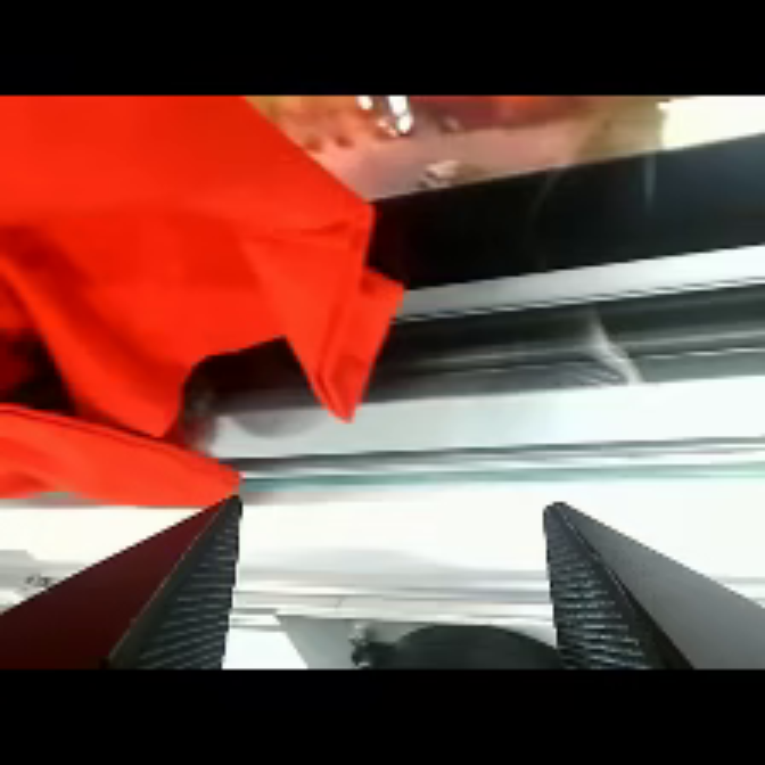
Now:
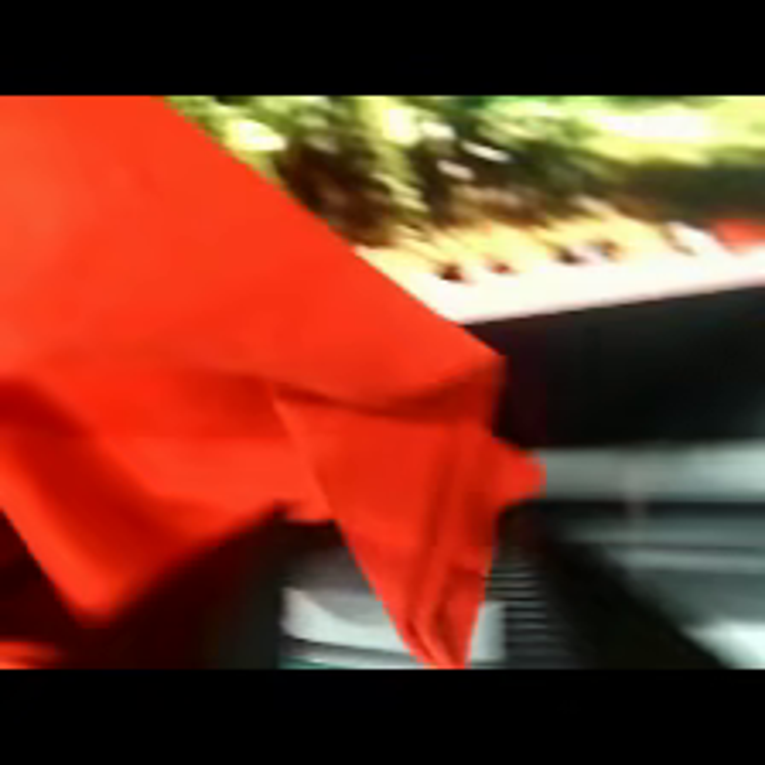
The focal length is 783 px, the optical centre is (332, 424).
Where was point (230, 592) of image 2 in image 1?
on the gripper
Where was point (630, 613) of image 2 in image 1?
on the gripper
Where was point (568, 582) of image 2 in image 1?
on the gripper
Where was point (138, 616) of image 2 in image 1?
on the gripper
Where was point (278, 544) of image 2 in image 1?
on the gripper
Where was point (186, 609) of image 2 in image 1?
on the gripper
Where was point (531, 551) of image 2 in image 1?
on the gripper
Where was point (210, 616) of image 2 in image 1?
on the gripper
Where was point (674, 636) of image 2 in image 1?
on the gripper
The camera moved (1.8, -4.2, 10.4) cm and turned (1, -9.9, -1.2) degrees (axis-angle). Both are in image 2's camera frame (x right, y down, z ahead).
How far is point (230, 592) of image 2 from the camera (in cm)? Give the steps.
Match in image 1: it moves with the camera, so can't triangulate
Depth ~ 12.7 cm
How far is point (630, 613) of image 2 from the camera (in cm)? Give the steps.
Match in image 1: it moves with the camera, so can't triangulate
Depth ~ 11.8 cm
